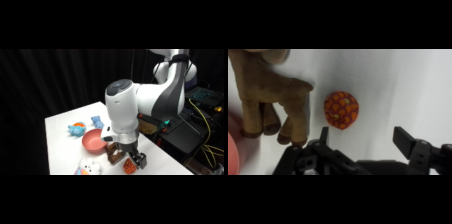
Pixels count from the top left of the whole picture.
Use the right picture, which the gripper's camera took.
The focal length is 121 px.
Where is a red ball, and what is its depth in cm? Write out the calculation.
Location: (341, 110)
Opposite edges: (341, 91), (341, 129)
Size in the image = 129 - 91 = 38 px
Real size ≈ 6.6 cm
Distance = focal length × real size / size in the image = 121 × 6.6 / 38 = 21.0 cm
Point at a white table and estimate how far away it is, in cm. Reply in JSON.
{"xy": [398, 85], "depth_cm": 25.2}
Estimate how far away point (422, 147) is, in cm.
10.1
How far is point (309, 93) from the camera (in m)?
0.232
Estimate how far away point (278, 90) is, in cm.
17.9
